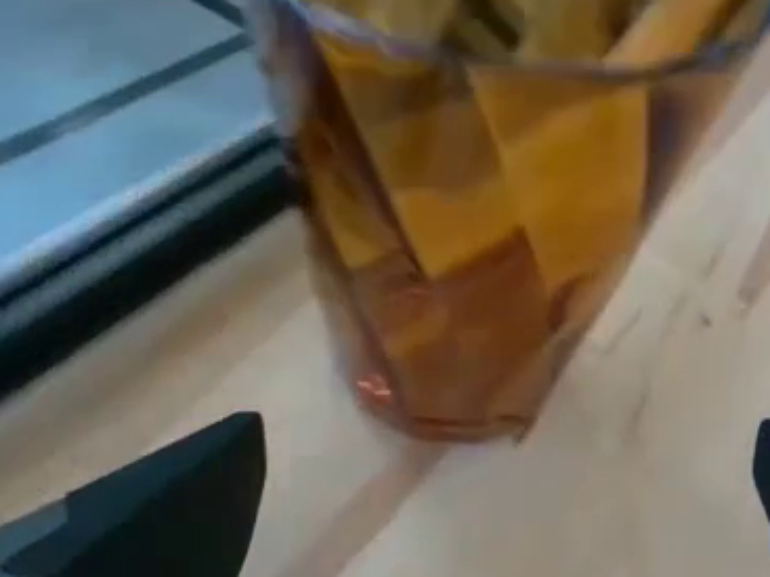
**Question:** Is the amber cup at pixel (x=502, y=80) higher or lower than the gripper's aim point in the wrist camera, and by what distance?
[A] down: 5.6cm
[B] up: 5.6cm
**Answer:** [B]

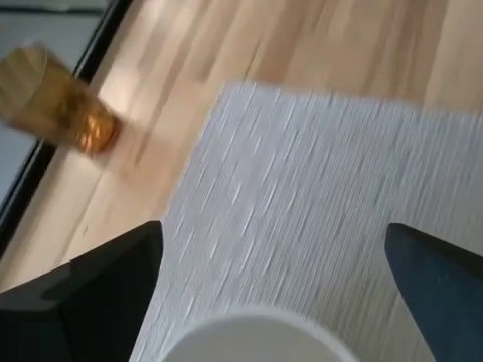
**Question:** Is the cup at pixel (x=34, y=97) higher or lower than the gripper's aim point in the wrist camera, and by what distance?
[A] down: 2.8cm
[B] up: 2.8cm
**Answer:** [B]

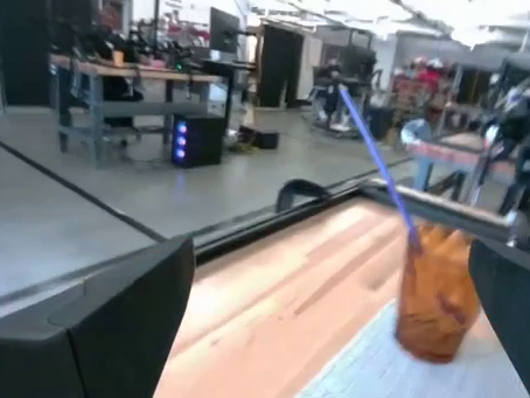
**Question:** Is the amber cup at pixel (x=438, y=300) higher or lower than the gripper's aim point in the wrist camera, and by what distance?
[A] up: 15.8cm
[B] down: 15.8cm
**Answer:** [B]

